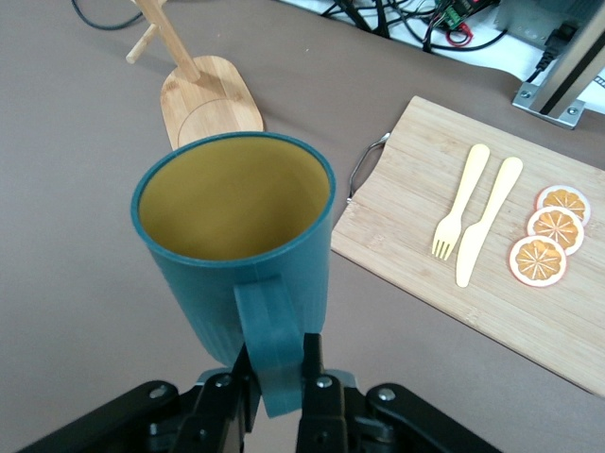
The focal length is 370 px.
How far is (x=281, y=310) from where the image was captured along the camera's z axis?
0.120 meters

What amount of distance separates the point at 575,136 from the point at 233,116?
45.5 cm

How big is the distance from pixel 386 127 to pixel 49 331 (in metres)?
0.533

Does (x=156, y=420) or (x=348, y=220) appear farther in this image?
(x=348, y=220)

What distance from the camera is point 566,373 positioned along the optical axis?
0.378m

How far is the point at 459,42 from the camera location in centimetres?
53.6

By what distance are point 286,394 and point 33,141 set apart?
658 millimetres

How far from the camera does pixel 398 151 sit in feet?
1.555

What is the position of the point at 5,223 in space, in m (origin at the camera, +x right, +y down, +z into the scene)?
(-0.453, -0.011, 0.548)

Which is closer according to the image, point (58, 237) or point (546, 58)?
point (546, 58)

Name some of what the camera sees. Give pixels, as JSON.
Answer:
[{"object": "cup", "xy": [237, 256]}]

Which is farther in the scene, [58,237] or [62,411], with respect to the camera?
[58,237]

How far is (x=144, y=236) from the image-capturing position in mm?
129

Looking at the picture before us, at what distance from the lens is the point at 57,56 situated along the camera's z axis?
0.637m

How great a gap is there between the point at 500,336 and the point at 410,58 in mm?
397

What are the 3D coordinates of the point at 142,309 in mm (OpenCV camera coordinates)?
(-214, 103, 478)

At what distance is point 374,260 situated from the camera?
1.437 feet

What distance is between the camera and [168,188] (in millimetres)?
164
